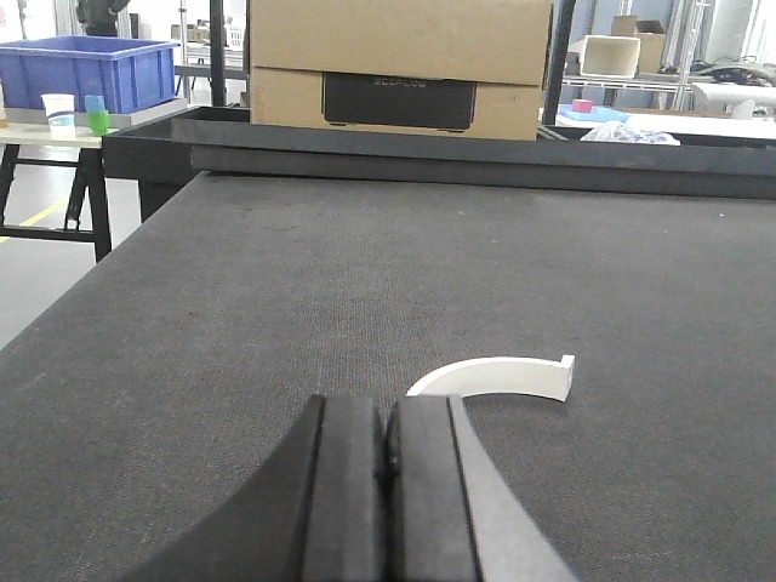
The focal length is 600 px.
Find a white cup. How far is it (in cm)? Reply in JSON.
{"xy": [57, 108], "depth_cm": 131.2}
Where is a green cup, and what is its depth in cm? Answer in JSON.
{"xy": [98, 120], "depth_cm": 130.4}
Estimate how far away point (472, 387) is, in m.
0.398
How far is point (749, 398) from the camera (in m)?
0.418
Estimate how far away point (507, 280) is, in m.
0.592
